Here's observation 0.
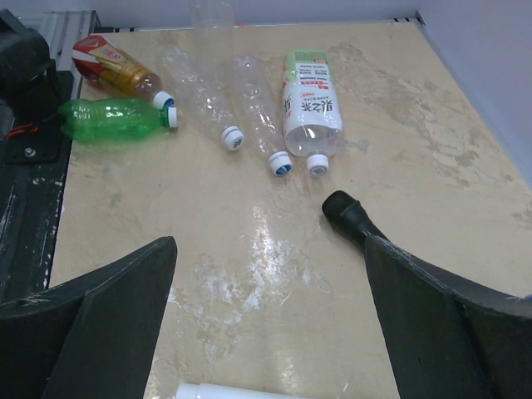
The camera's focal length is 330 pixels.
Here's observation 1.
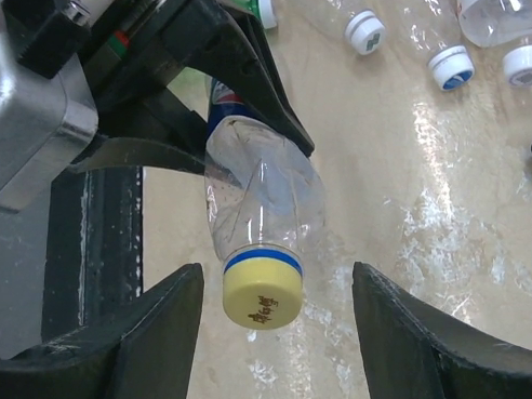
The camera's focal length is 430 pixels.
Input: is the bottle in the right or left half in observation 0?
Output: left
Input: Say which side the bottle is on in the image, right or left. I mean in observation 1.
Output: right
